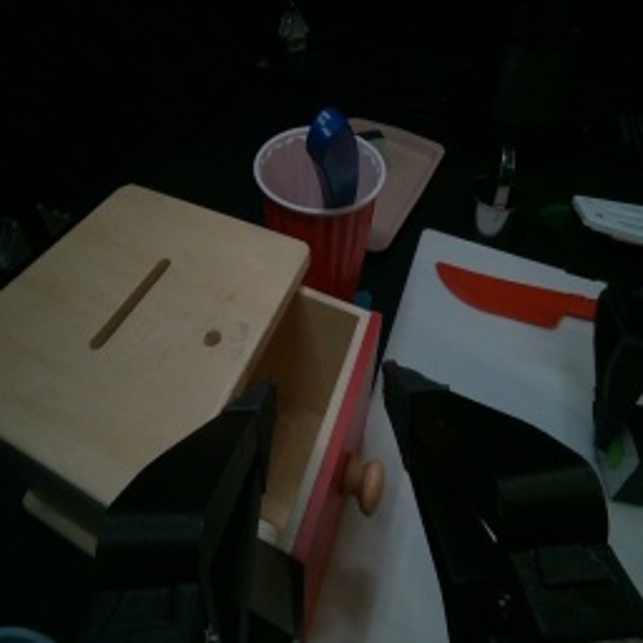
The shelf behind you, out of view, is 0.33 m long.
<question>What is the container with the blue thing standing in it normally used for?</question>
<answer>holding drinks</answer>
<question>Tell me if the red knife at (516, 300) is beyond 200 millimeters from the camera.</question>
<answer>yes</answer>
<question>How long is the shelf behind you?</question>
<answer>The shelf behind you is 0.33 m long.</answer>
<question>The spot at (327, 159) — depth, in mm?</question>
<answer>216</answer>
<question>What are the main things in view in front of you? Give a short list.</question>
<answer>wooden box with drawer, red cup, blue utensil, red knife, white board, tray</answer>
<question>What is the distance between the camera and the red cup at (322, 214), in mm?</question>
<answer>251</answer>
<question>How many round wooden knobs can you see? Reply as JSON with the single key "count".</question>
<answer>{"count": 1}</answer>
